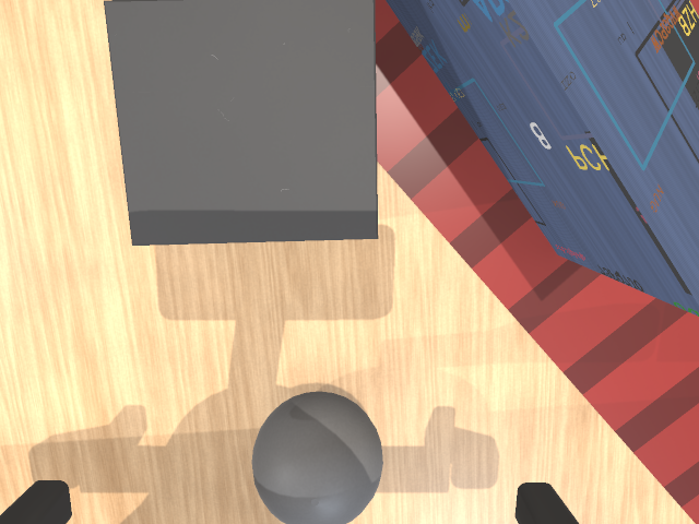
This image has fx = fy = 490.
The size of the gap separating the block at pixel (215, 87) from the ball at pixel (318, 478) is 5.0 centimetres.
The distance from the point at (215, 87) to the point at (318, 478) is 10.2 centimetres.
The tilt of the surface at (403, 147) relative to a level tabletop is 0°.
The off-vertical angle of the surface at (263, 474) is 40°.
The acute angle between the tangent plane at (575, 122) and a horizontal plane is 90°.
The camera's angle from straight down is 12°.
